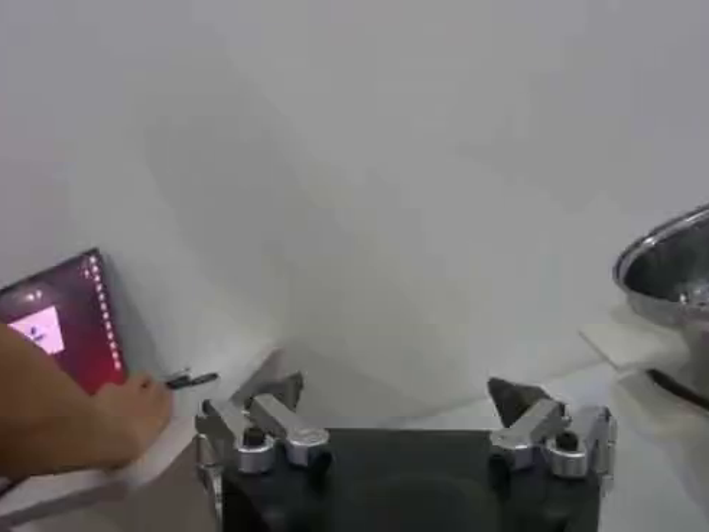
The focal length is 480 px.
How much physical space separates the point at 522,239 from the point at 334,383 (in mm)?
374

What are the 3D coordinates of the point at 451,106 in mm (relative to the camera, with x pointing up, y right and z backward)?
(214, 130, -632)

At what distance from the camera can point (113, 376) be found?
0.792 m

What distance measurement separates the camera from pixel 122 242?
2.627ft

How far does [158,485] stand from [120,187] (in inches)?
19.42

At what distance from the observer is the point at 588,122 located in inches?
23.61

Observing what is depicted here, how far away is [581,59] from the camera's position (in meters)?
0.582

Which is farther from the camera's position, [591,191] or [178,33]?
[178,33]

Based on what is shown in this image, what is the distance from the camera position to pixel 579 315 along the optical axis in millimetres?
670

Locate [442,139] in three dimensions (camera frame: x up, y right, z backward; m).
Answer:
(0.173, 0.121, -0.646)

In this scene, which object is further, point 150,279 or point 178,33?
point 150,279

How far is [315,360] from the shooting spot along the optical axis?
30.67 inches

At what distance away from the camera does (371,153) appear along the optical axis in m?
0.673

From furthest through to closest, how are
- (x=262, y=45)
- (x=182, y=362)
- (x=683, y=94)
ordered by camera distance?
(x=182, y=362) → (x=262, y=45) → (x=683, y=94)

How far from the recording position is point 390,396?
2.519ft

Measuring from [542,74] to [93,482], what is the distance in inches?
27.26

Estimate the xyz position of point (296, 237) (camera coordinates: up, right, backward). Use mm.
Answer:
(43, -87, -731)

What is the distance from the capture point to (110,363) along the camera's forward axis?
2.608 ft

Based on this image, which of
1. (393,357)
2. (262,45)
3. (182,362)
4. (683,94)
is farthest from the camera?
(182,362)

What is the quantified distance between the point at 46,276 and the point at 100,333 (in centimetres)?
14.9

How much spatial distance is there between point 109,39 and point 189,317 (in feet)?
1.442

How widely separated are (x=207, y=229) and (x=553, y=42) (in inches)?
22.00

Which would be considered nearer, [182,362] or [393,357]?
[393,357]
